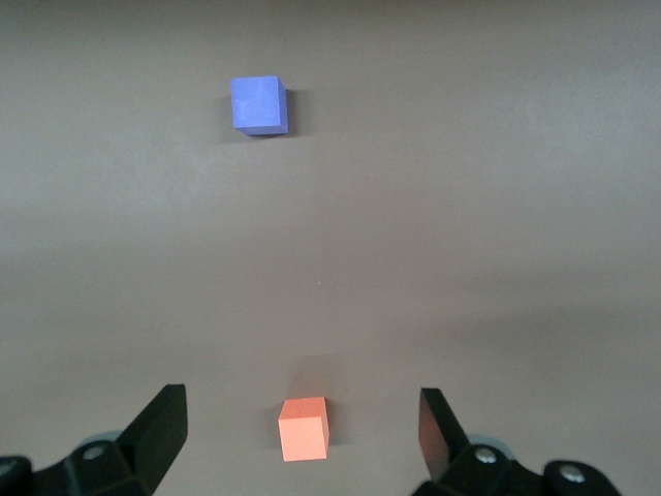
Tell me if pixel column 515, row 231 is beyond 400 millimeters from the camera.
yes

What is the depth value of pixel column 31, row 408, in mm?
626 millimeters

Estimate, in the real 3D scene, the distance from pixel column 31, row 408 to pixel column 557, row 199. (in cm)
85.5 centimeters

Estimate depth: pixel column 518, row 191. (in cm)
55.4 centimeters

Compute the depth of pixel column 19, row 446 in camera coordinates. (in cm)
63.5 centimeters

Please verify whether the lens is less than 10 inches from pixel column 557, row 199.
no

